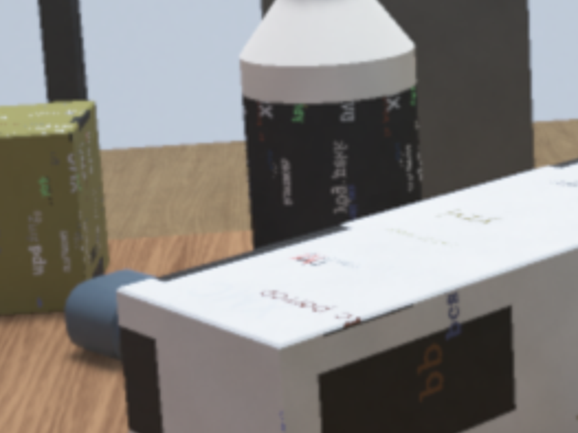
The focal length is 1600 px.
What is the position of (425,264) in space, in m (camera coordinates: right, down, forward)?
(0.037, 0.013, 0.433)

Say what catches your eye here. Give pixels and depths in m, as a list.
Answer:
- bottle (328, 100): 0.586 m

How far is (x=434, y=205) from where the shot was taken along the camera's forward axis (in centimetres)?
49.3

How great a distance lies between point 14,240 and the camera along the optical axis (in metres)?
0.634

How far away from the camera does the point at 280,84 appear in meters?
0.590

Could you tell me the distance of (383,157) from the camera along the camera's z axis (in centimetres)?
59.7

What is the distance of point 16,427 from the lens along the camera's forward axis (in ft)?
1.730

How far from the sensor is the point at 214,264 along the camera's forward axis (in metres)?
0.447

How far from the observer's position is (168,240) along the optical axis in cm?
73.4

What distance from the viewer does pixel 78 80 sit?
5.796 feet

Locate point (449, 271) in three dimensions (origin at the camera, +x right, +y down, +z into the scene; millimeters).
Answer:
(43, 15, 425)
